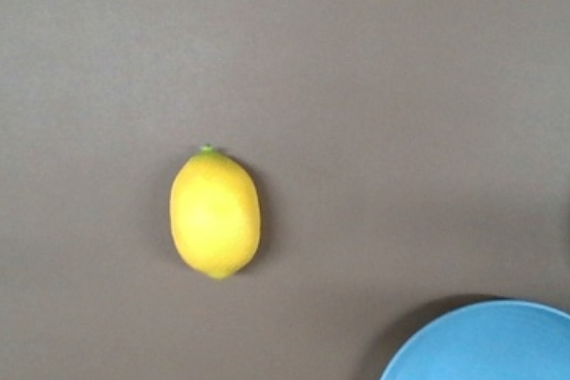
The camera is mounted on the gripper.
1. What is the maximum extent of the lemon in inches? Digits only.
3.5
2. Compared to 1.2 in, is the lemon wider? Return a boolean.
true
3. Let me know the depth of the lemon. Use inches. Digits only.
15.7
